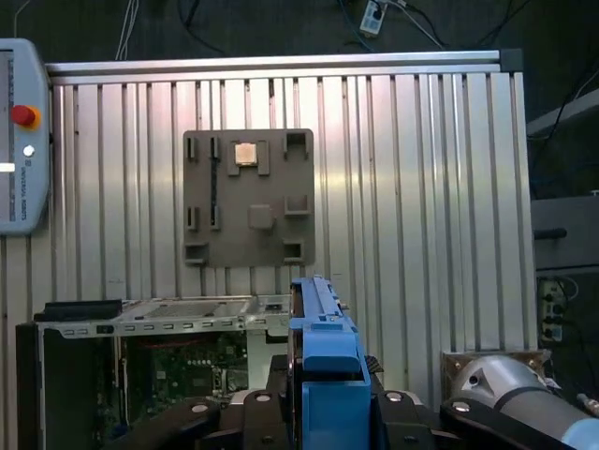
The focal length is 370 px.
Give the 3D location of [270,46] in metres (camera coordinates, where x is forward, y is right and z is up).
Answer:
(1.451, -0.110, 0.723)

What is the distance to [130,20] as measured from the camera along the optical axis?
4.770 feet

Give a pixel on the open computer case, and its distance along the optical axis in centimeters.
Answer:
(139, 320), 42.6 centimeters

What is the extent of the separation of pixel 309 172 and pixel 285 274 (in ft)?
0.540

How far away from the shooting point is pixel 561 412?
0.439 m

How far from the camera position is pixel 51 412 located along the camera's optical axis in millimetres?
434

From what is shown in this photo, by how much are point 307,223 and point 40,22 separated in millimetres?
1582

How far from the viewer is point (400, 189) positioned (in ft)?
1.963

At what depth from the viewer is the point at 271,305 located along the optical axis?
552 mm

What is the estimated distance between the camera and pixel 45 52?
1450mm

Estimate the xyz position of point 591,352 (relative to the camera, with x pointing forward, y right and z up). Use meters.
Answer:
(1.413, 1.129, -0.471)

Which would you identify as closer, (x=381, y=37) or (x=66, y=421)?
(x=66, y=421)

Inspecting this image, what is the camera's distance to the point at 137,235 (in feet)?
1.938

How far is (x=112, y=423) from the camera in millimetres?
565

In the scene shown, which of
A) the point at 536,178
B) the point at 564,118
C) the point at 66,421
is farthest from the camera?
the point at 536,178

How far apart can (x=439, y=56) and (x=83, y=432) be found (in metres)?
0.792

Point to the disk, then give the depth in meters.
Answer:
(324, 327), 0.134 meters

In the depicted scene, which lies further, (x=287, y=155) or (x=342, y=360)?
(x=287, y=155)

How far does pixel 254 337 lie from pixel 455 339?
1.140 ft
